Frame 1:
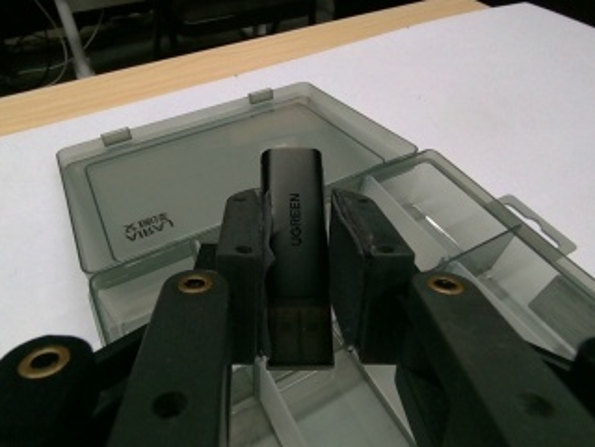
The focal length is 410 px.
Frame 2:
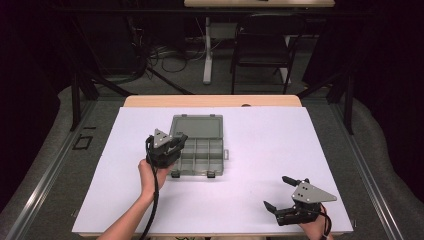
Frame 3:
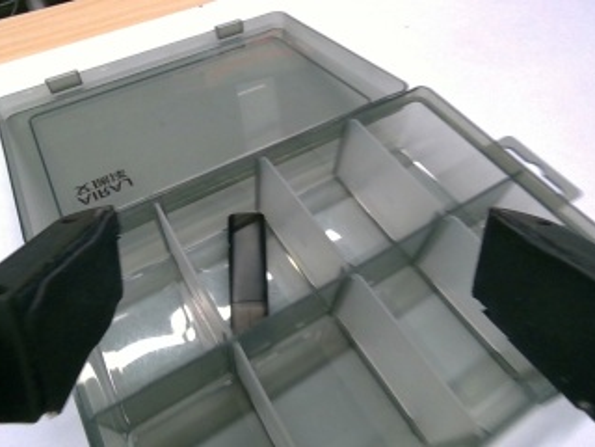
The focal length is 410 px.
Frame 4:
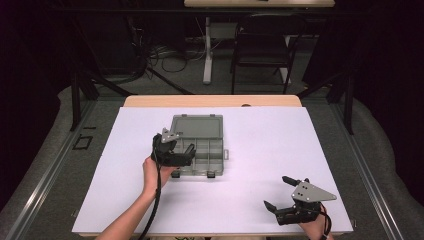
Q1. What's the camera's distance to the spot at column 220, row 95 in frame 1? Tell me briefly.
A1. 33.2cm, roughly.

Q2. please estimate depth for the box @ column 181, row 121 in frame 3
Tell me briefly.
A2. 23.3cm.

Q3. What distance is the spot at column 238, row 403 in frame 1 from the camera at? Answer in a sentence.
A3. The spot at column 238, row 403 in frame 1 sits about 17.3cm away.

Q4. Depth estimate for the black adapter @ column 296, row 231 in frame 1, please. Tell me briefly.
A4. About 9.6cm from the camera.

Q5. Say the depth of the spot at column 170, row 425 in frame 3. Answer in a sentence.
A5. The camera is 14.8cm from the spot at column 170, row 425 in frame 3.

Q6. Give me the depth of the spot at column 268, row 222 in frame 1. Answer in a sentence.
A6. It's roughly 9.6cm from the lens.

